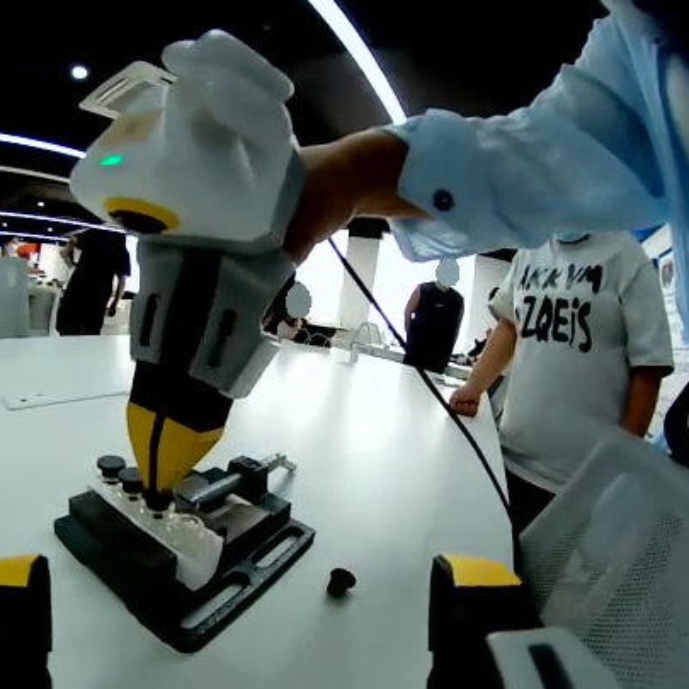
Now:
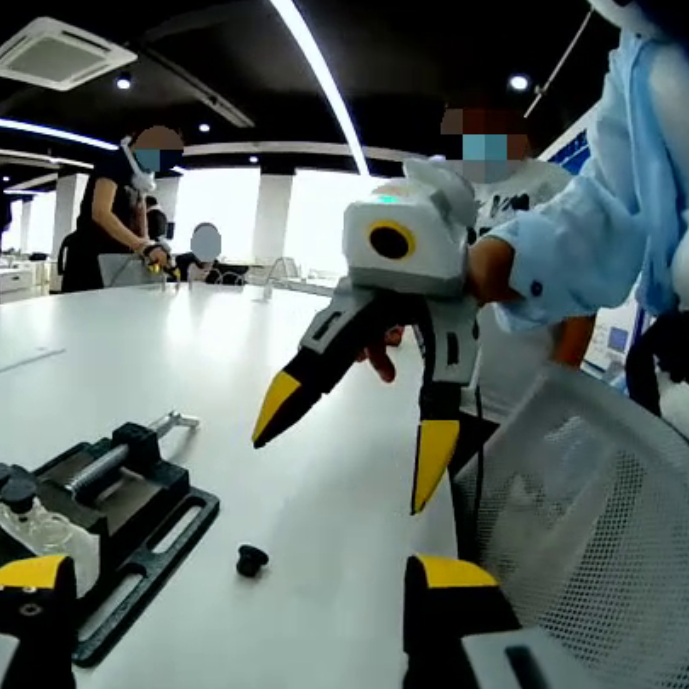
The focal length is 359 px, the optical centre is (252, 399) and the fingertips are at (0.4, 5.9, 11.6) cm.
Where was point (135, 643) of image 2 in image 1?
[229, 639]
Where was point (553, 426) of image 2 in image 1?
[603, 488]
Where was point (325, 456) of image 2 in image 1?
[407, 504]
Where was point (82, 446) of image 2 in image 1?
[194, 472]
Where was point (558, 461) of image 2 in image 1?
[605, 523]
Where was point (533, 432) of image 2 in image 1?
[586, 497]
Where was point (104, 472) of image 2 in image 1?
[221, 493]
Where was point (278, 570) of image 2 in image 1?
[363, 594]
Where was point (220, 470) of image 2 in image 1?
[313, 509]
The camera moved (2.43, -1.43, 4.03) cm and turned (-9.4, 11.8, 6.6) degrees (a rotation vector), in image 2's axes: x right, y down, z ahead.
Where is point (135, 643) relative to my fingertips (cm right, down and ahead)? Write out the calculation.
Same point in image 1: (229, 639)
Lens distortion: too large to triangulate
Depth by eye: about 13.5 cm
Right of the camera: about -5.6 cm
Down from the camera: about 11.6 cm
From the fingertips = (right, down, depth) - fingertips = (-5.6, 11.6, 13.5) - (0.4, 5.9, 11.6) = (-6.0, 5.7, 1.9) cm
Between the fingers? no
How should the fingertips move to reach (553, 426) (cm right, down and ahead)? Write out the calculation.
Same point in image 1: (603, 488)
Lens distortion: too large to triangulate
Depth by eye: about 21.5 cm
Right of the camera: about 24.5 cm
Down from the camera: about 2.2 cm
From the fingertips = (right, down, depth) - fingertips = (24.5, 2.2, 21.5) - (0.4, 5.9, 11.6) = (24.1, -3.7, 9.9) cm
Between the fingers? no
